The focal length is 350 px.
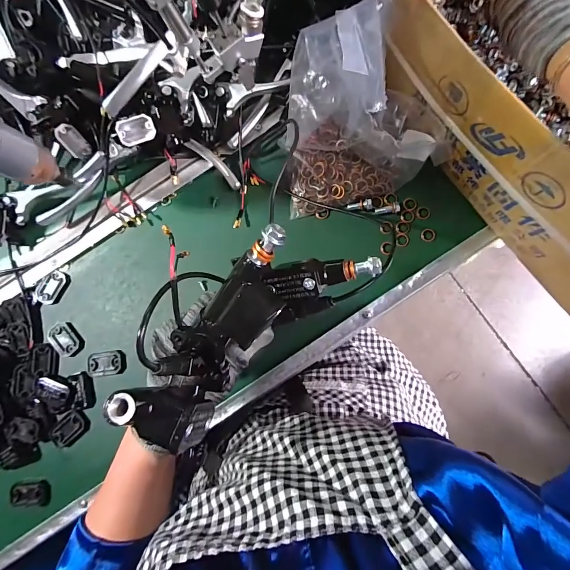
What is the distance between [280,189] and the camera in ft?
1.430

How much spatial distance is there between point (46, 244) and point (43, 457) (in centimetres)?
25.4

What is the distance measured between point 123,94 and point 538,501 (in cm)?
46.4

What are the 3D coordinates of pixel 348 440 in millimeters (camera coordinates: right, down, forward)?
(49, 118, 277)

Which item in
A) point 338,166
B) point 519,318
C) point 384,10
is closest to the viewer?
point 384,10

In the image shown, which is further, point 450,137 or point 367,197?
point 367,197

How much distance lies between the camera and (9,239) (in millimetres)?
456

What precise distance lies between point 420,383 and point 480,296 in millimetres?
701

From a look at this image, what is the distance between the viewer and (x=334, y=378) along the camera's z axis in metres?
0.477

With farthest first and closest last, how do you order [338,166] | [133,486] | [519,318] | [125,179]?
[519,318] → [125,179] → [338,166] → [133,486]

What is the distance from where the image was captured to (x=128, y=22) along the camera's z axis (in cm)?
37.2

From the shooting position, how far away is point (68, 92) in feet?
1.301

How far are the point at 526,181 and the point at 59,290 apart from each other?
0.521 metres

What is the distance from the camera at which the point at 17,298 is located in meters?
0.446

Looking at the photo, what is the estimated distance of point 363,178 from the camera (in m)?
0.401

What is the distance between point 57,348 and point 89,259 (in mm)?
115

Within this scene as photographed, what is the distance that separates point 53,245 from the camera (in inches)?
17.81

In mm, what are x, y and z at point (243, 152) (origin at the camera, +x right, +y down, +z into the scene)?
(-50, -162, 418)

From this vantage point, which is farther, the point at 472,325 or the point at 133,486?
the point at 472,325

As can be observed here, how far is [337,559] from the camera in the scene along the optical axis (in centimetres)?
20.6

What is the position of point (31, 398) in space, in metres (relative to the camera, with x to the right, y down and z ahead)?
(-0.299, 0.132, 0.438)

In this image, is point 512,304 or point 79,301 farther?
point 512,304

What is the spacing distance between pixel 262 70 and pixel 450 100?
0.262 meters
